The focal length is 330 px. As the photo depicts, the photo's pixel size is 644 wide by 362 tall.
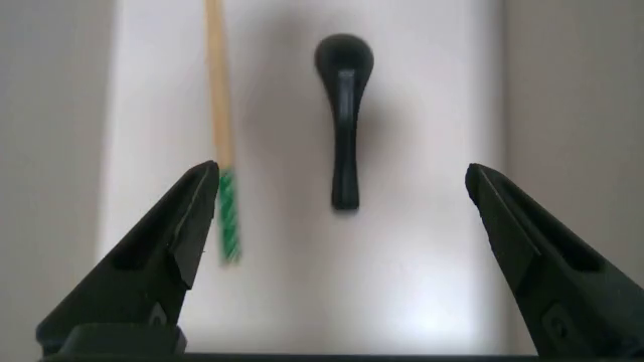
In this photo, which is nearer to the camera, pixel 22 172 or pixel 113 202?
pixel 22 172

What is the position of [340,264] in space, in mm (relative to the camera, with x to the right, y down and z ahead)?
(16, 68, 261)

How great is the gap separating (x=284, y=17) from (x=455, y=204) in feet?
0.703

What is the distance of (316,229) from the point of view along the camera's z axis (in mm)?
265

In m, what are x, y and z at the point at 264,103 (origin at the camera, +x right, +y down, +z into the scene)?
(-0.047, -0.064, 0.276)

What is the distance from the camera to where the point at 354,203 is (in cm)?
26.0

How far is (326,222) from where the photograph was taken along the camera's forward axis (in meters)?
0.265

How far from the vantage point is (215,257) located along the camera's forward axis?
0.870 feet

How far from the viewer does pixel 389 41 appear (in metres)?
0.278

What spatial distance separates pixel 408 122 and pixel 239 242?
170 mm

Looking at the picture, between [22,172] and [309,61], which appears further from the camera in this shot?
[309,61]

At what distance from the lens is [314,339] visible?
0.259 m

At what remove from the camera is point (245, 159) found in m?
0.271

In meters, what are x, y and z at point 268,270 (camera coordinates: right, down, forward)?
(-0.042, 0.074, 0.263)

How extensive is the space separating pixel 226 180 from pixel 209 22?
0.461 feet

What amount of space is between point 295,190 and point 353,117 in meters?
0.076

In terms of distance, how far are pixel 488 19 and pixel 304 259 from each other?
254 millimetres

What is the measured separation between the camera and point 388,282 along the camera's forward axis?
0.259 metres

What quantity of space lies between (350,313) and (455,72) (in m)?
0.216

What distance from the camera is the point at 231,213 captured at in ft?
0.859
